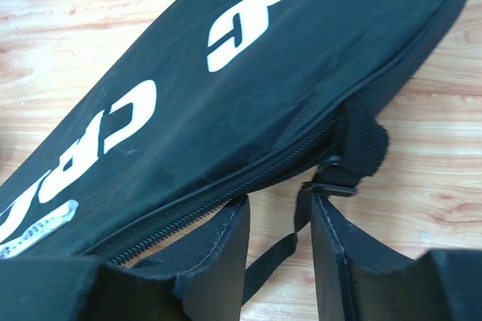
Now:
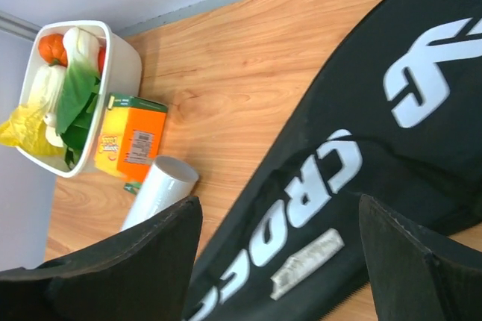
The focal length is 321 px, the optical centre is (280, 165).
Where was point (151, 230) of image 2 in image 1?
on the gripper
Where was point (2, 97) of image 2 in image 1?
out of view
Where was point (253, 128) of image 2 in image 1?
[75, 92]
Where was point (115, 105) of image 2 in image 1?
out of view
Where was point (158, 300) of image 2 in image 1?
on the gripper
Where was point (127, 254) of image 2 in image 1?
on the gripper
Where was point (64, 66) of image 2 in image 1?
out of view
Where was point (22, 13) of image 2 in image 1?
out of view
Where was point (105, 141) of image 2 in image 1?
out of view
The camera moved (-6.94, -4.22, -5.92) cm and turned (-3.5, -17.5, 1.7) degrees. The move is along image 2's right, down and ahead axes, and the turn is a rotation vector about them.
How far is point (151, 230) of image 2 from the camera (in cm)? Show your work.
Match in image 1: it moves with the camera, so can't triangulate
Depth ≈ 10.1 cm
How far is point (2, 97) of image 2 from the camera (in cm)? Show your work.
Match in image 1: out of view, so can't triangulate
Depth ≈ 69.8 cm
